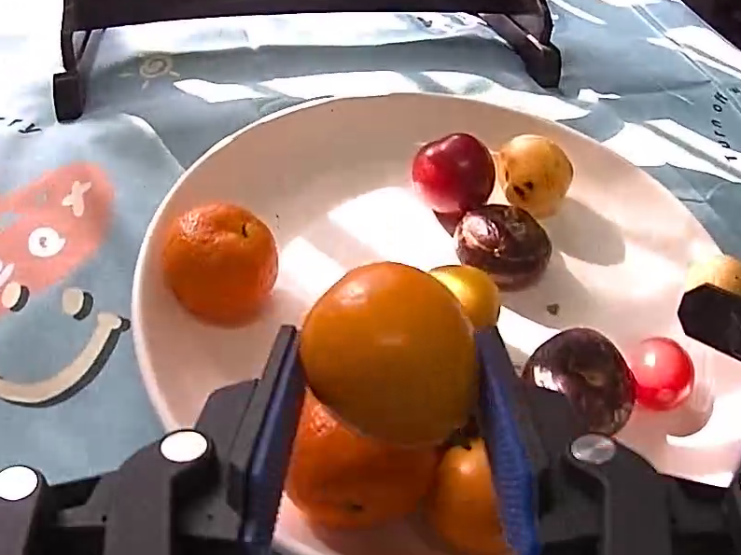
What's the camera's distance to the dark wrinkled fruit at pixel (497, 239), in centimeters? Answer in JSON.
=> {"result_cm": 23.8}
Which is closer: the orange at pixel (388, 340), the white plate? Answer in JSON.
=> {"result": "orange"}
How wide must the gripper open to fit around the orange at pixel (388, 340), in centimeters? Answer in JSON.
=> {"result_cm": 3.7}
